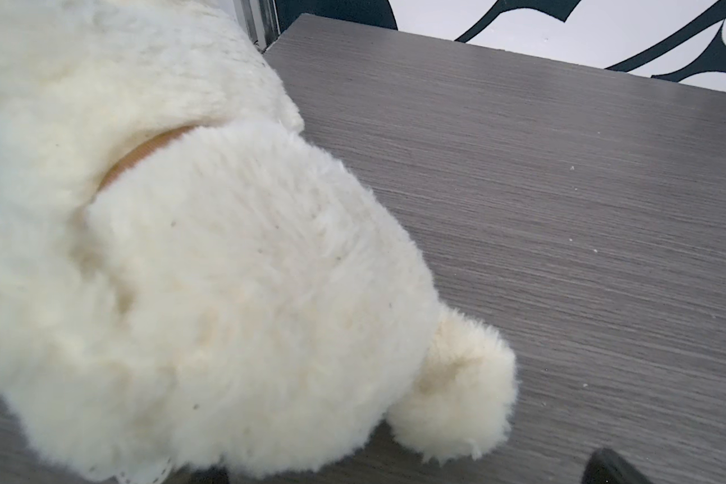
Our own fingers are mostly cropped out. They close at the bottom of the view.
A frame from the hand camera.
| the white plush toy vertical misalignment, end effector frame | Up 0.05 m. |
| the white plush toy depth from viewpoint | 0.08 m. |
